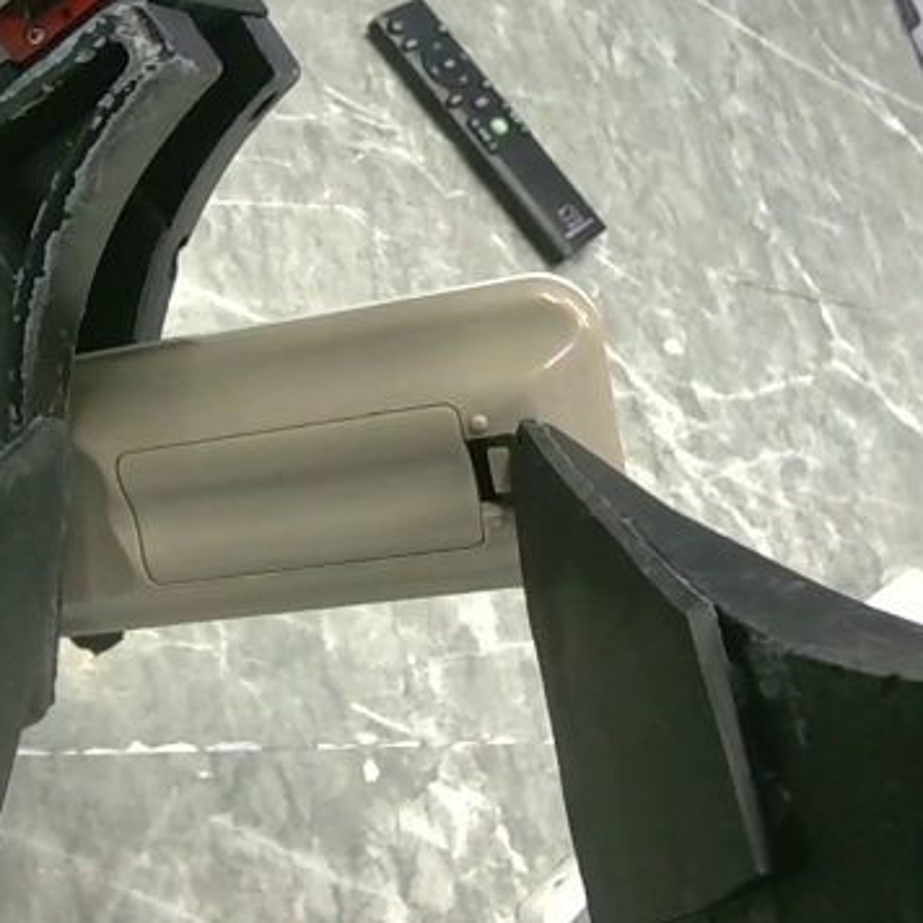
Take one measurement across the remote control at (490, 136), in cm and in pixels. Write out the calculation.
Real size: about 14.8 cm
Edge pixels: (391, 12), (579, 247)
Size in the image = sqrt((579 - 391)^2 + (247 - 12)^2) = 301 px
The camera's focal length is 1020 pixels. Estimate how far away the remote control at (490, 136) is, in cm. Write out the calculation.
Distance from the camera = focal length * real size / size in the image = 1020 * 14.8 / 301 = 50.2 cm
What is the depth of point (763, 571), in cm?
9.1
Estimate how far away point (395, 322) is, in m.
0.156
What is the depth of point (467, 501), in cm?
15.1
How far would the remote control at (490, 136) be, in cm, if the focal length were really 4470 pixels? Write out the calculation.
Distance from the camera = focal length * real size / size in the image = 4470 * 14.8 / 301 = 219.8 cm
